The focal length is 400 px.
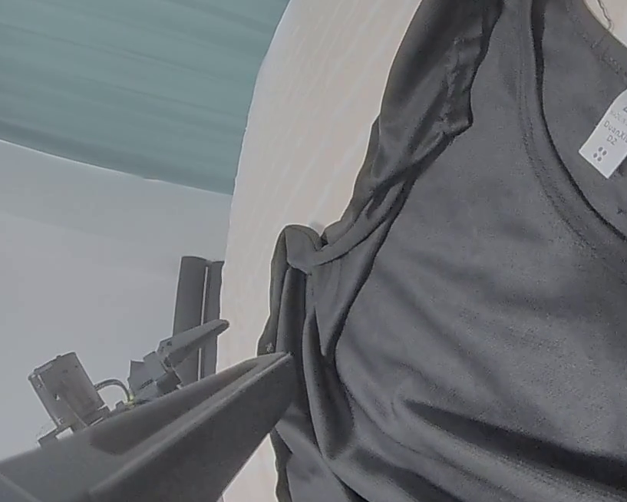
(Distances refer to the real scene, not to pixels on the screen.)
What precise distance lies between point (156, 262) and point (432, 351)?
260.0 centimetres

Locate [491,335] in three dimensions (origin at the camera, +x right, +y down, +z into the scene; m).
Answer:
(0.077, 0.041, 0.168)

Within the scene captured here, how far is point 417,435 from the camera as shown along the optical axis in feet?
0.684

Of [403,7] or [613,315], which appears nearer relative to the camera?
[613,315]

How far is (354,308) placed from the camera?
1.020 feet

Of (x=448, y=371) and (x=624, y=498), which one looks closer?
(x=624, y=498)

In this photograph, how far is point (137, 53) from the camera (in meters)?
1.793

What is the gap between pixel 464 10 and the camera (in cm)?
18.0

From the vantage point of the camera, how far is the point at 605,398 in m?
0.109

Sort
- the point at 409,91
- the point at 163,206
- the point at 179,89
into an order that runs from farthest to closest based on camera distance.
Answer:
the point at 163,206, the point at 179,89, the point at 409,91

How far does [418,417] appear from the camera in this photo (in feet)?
0.681

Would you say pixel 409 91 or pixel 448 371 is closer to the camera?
pixel 448 371

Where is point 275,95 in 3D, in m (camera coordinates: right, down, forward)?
(-0.101, -0.351, 0.908)

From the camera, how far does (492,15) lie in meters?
0.177

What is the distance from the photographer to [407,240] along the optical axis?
0.807 ft

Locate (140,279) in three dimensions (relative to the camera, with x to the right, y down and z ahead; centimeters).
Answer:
(-106.7, 19.3, 254.5)

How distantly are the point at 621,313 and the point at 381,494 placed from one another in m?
0.186

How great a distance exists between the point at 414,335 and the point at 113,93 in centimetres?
227.6

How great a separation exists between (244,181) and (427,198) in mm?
911

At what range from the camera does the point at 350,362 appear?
311mm

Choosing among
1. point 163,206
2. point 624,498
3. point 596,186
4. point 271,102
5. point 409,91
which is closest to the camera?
point 624,498

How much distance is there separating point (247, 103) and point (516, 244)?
210.7 cm

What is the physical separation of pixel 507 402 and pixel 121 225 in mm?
2670
